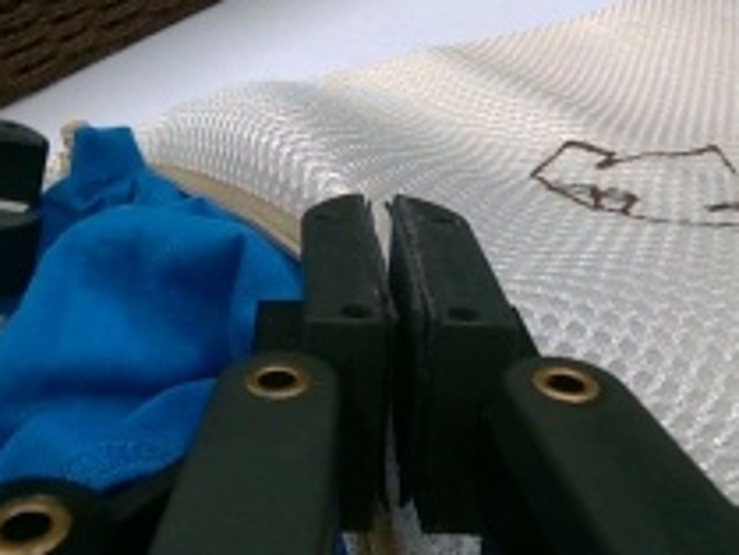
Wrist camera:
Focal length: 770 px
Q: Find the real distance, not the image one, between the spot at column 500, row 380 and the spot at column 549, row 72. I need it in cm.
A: They're about 27.1 centimetres apart.
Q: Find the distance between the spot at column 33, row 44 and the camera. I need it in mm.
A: It's roughly 335 millimetres from the lens.
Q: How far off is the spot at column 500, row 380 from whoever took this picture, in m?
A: It's about 0.077 metres away.
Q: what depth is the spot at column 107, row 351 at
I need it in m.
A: Depth: 0.152 metres.
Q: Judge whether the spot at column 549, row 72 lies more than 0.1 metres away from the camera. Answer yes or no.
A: Yes.
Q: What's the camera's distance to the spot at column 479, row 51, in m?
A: Maybe 0.336 metres.
